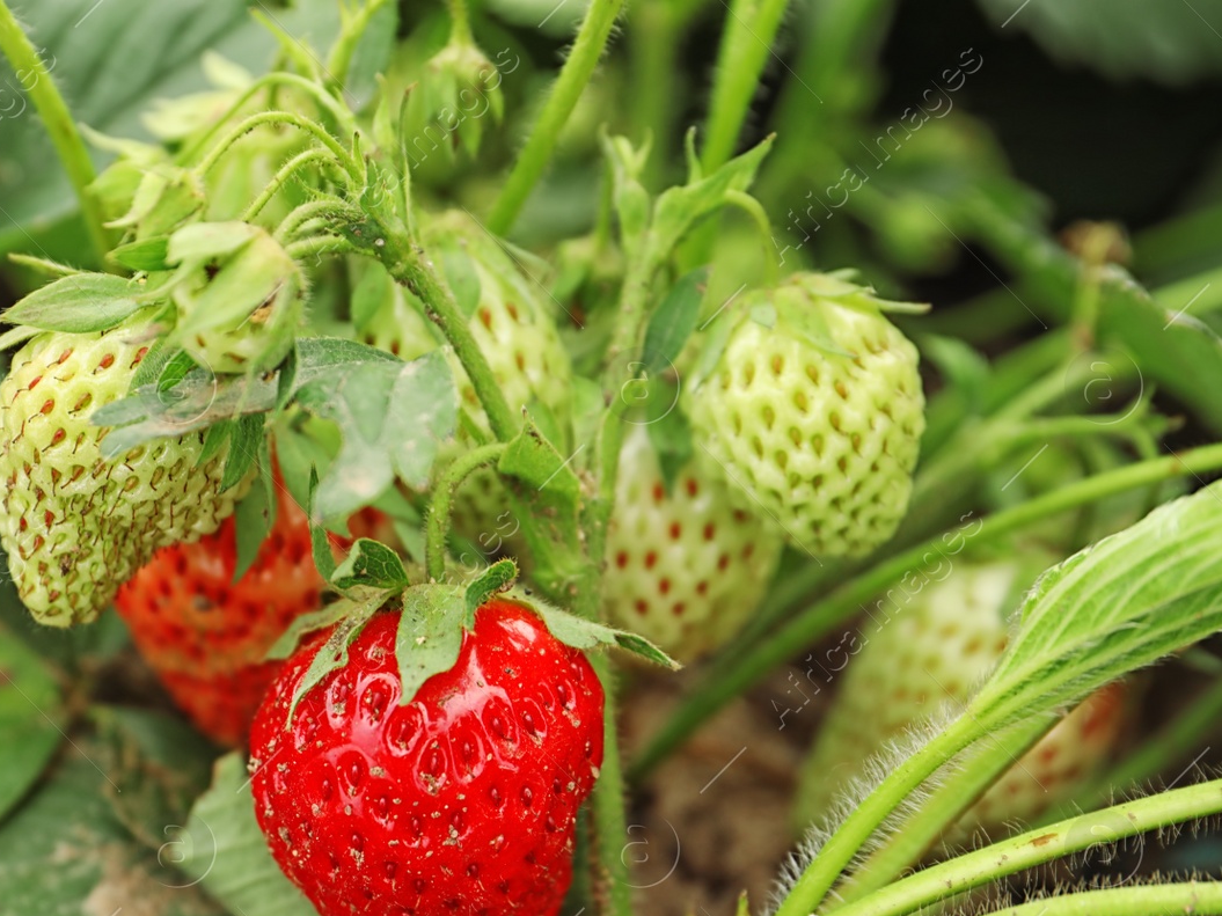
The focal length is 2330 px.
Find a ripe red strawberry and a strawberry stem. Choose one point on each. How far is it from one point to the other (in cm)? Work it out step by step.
Ripe red strawberry: at (436, 800), depth ~ 21.8 cm
Strawberry stem: at (446, 504), depth ~ 21.8 cm
Offset across the image ~ 2.8 cm
Depth offset = 21.8 - 21.8 = 0.0 cm
Straight-line distance = sqrt(offset across the image**2 + depth offset**2) = sqrt(2.8**2 + 0.0**2) = 2.8 cm
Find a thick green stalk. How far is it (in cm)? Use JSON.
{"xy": [952, 882], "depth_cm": 21.7}
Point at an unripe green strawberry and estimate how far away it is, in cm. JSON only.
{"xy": [936, 684], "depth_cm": 26.9}
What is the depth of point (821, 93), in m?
0.335
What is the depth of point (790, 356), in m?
0.233
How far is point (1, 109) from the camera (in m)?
0.293
